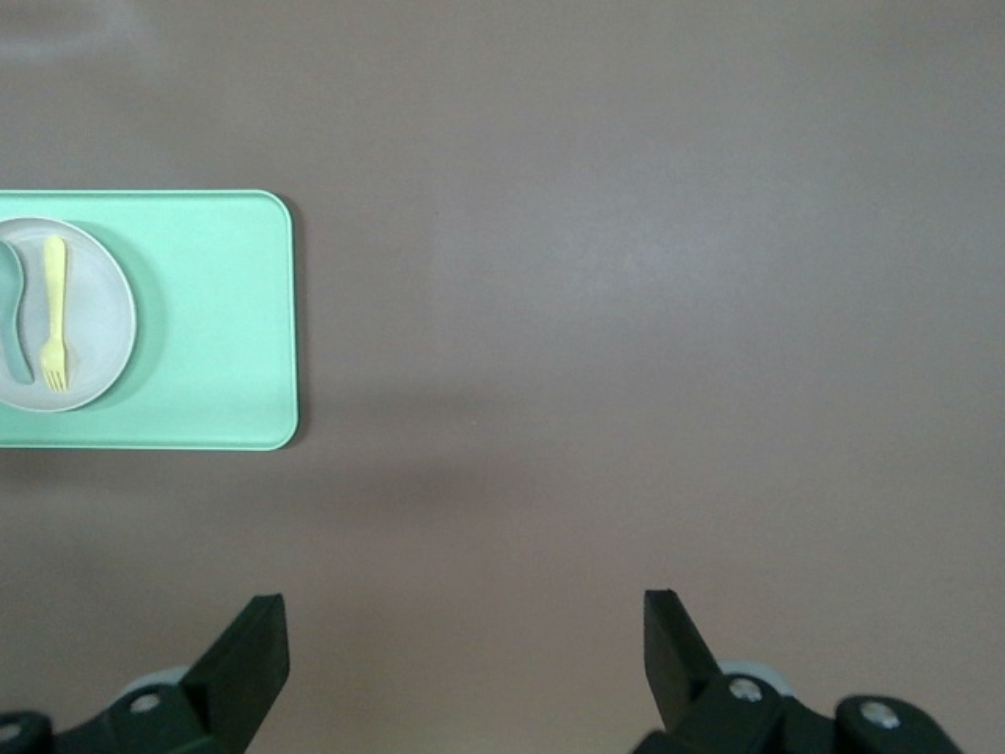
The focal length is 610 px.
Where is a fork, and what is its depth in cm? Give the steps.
Position in the image: (54, 252)
Opposite edges: (54, 236), (54, 391)
Size in the image = 391 - 236 = 155 px
Actual size ~ 16.0 cm
Distance = focal length * actual size / size in the image = 610 * 16.0 / 155 = 63.0 cm
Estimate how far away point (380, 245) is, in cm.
61.5
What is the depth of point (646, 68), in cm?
58.8
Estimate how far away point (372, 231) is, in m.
0.614
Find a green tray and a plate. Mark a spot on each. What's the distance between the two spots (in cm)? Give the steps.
Green tray: pixel (208, 384), depth ~ 63.2 cm
Plate: pixel (99, 325), depth ~ 62.6 cm
Gap across the image ~ 12.6 cm
Depth gap = 63.2 - 62.6 = 0.6 cm
Straight-line distance = sqrt(gap across the image**2 + depth gap**2) = sqrt(12.6**2 + 0.6**2) = 12.6 cm
